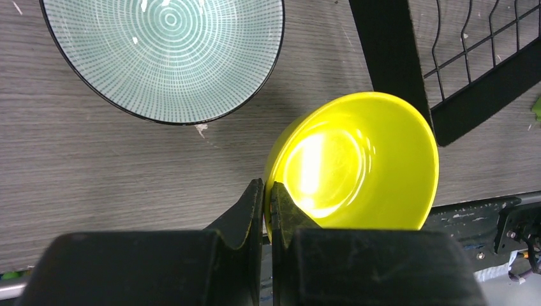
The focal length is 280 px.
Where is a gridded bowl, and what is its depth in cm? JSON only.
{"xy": [175, 57], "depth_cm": 16.5}
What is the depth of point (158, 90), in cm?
15.4
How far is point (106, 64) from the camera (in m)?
0.14
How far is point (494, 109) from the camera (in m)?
0.21
